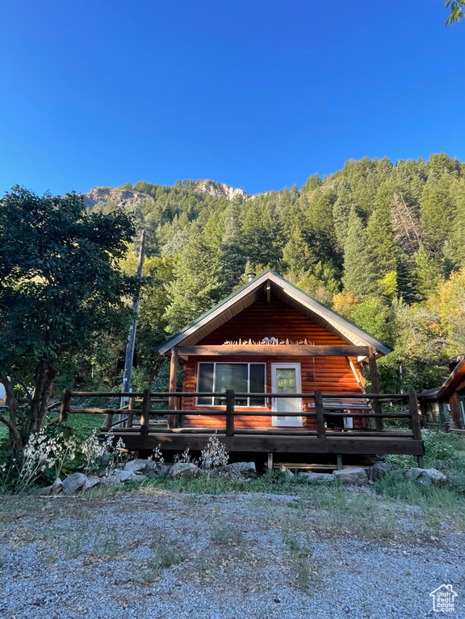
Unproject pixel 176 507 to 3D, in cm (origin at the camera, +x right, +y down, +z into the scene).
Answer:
(-79, 279, 497)

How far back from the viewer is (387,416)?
7301mm

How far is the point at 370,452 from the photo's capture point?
7367mm

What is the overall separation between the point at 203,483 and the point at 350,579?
3.56 meters

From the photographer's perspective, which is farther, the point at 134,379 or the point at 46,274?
the point at 134,379

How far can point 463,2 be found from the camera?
3.97 metres

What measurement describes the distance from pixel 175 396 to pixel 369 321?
2483 cm

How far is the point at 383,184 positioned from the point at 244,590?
208 ft

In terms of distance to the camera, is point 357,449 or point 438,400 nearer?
point 357,449

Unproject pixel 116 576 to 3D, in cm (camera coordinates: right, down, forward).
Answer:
(-99, 229, 303)

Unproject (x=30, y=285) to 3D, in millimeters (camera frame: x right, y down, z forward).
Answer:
(-3893, -458, 6797)

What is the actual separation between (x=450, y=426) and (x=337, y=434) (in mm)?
18632

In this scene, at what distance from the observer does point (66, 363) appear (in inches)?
314

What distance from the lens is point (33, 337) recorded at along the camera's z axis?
20.4 ft

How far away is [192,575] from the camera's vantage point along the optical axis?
10.1ft

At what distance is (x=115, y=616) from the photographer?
2.51 m

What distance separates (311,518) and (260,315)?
26.0 feet

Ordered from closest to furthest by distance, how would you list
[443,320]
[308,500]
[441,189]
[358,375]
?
[308,500], [358,375], [443,320], [441,189]

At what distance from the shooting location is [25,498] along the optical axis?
17.1ft

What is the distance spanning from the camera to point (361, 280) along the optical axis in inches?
1571

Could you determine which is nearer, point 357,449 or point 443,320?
point 357,449

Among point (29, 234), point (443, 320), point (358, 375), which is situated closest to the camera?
point (29, 234)

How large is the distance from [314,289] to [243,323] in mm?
28111
